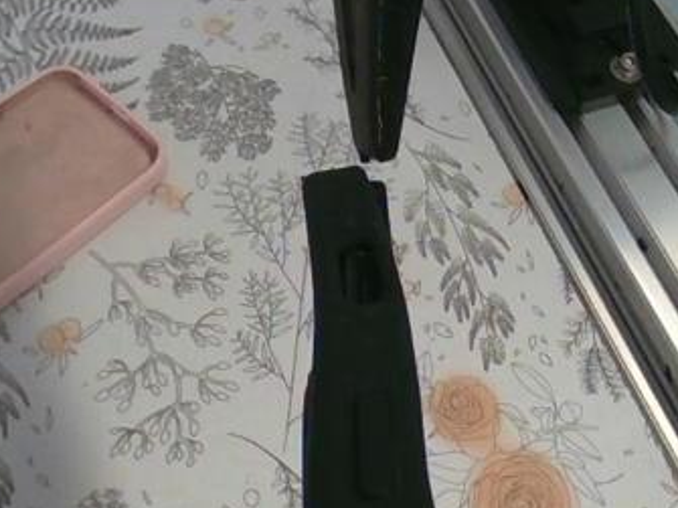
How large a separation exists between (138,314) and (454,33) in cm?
20.6

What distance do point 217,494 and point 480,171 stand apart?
0.596ft

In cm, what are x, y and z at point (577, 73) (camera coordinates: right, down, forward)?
(10.8, -8.1, 40.5)

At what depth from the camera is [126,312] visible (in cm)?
35.1

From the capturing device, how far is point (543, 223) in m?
0.38

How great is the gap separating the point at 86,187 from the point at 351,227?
0.869ft

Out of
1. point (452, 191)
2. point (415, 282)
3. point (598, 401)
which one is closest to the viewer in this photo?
point (598, 401)

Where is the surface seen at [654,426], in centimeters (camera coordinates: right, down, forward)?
(12.3, 6.7, 33.6)

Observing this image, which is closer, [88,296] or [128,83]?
[88,296]

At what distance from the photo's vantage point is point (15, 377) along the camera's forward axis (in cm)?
33.5

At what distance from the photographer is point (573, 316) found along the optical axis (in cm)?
35.8

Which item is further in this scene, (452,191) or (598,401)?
(452,191)

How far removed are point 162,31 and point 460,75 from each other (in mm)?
142

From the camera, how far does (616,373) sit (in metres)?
0.35

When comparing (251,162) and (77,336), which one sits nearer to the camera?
(77,336)

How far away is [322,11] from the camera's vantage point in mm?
436

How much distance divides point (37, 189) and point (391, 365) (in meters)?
0.30

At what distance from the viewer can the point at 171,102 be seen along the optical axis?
405 millimetres

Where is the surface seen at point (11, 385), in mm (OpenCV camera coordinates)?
(-126, 51, 333)

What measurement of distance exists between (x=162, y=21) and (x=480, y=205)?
0.580ft

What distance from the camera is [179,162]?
0.39 m

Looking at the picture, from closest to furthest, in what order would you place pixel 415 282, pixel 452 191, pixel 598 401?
pixel 598 401 < pixel 415 282 < pixel 452 191

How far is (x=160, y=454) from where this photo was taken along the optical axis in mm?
322
